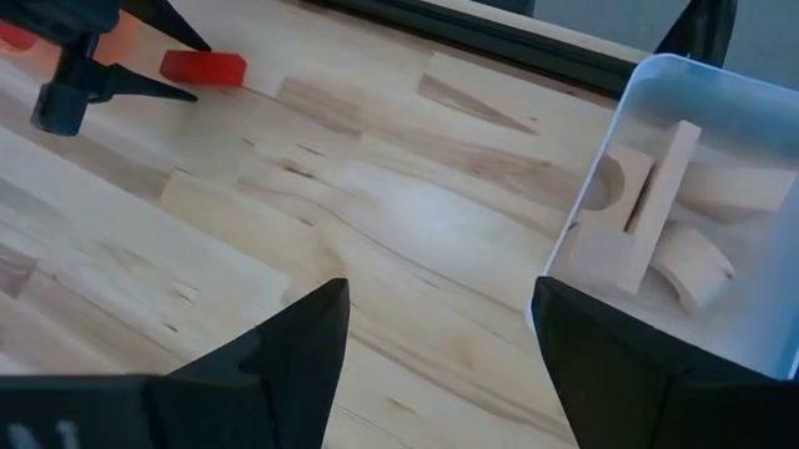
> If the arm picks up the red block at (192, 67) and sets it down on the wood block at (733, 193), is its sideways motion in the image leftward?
no
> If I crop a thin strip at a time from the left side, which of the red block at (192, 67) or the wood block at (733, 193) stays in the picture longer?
the wood block
